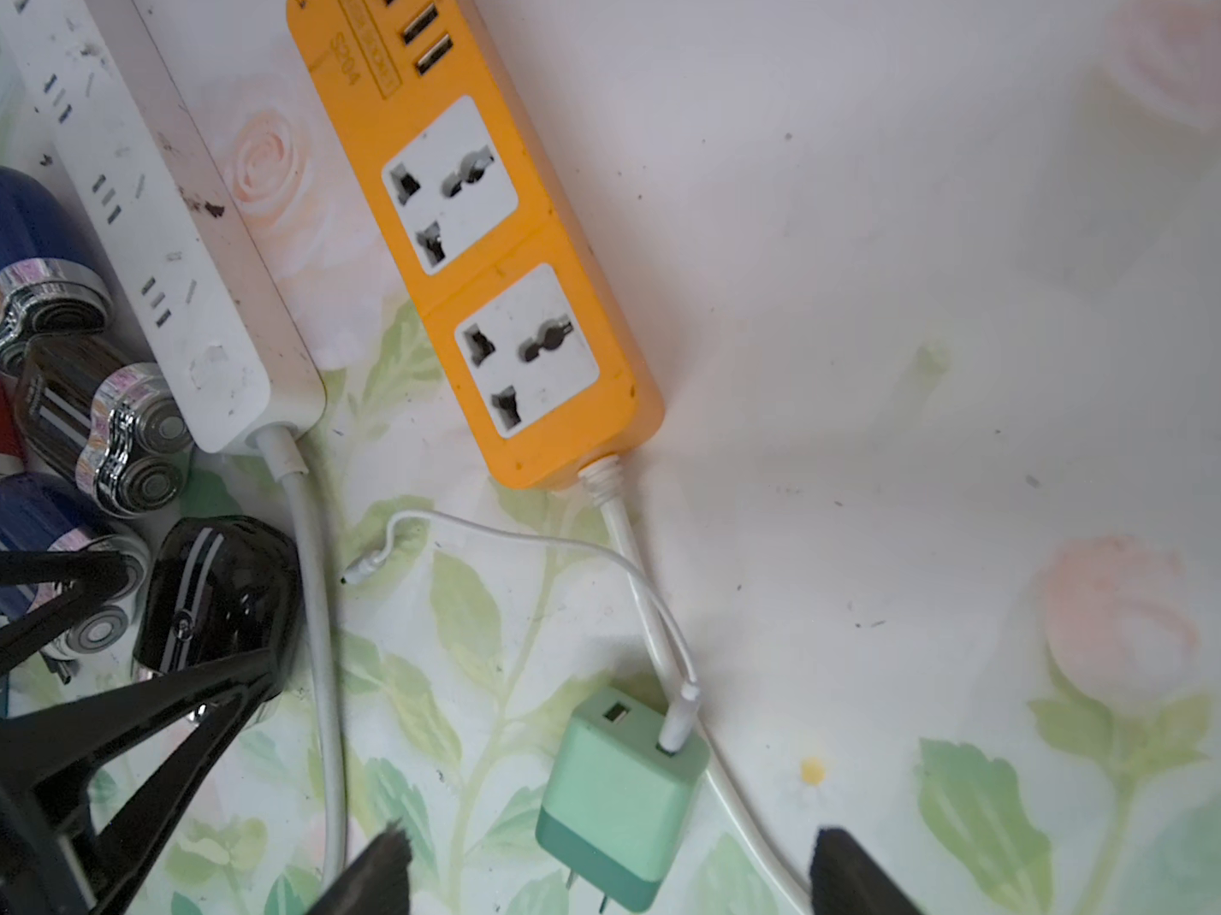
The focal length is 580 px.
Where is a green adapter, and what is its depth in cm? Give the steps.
Location: (617, 805)
Endpoints: (552, 776), (685, 823)
Apparent size = sqrt((685 - 552)^2 + (823 - 776)^2) = 141 px
Physical size ≈ 4.1 cm
Depth = focal length * physical size / apparent size = 580 * 4.1 / 141 = 16.9 cm
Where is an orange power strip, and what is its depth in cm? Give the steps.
Location: (497, 262)
Endpoints: (393, 254), (556, 179)
Apparent size = sqrt((556 - 393)^2 + (254 - 179)^2) = 179 px
Physical size ≈ 5.2 cm
Depth = focal length * physical size / apparent size = 580 * 5.2 / 179 = 16.8 cm
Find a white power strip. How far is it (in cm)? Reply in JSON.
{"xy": [183, 256], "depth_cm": 19.8}
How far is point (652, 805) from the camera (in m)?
0.160
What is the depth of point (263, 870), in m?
0.244
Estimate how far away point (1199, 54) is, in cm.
13.8
